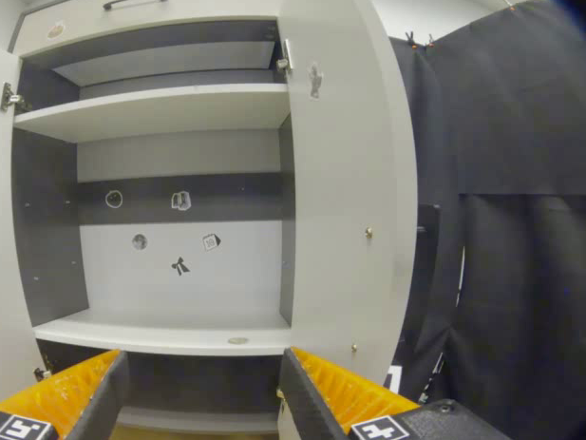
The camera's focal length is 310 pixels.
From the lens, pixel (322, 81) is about 27.4 centimeters away.
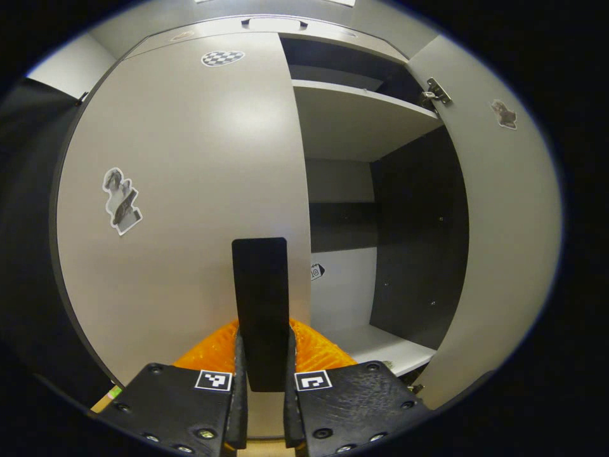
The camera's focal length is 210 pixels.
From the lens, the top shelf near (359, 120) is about 26.1 centimeters away.
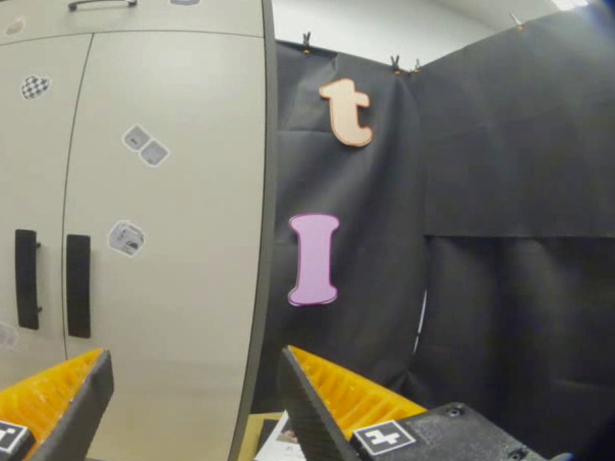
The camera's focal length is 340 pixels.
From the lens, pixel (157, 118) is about 35.5 centimeters away.
